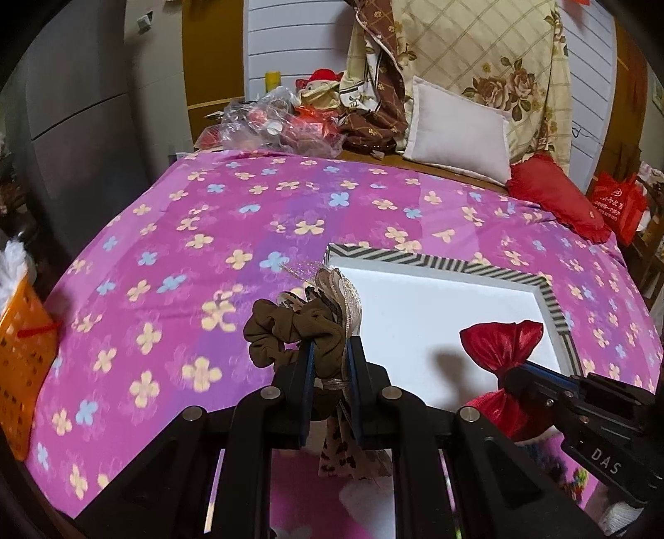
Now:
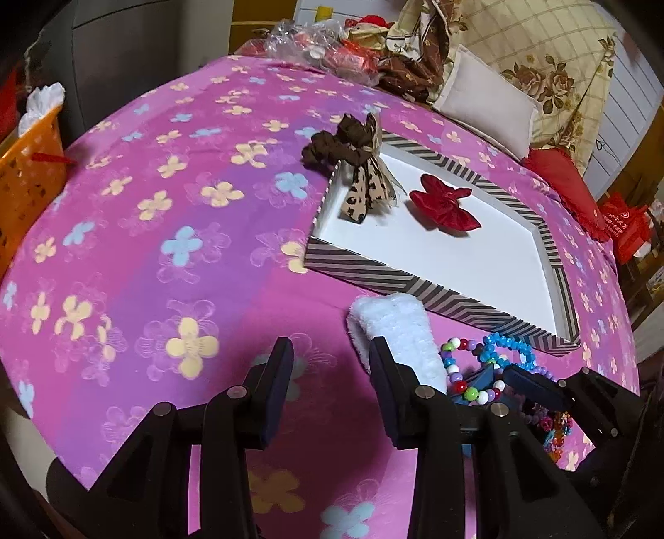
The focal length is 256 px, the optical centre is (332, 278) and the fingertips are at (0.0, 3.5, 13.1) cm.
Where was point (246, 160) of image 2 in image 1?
[216, 323]
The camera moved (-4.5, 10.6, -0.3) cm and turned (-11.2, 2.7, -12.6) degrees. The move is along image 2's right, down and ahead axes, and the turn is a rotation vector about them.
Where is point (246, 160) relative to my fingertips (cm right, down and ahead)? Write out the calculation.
In image 1: (216, 323)
Lens distortion: too large to triangulate
Depth by eye ≈ 26.3 cm
Right of the camera ≈ -10.0 cm
Down from the camera ≈ -13.8 cm
Offset = (right, down, depth) − fingertips = (-10.0, -13.8, 26.3) − (0.0, 3.5, 13.1) = (-10.0, -17.3, 13.2) cm
Between the fingers? no
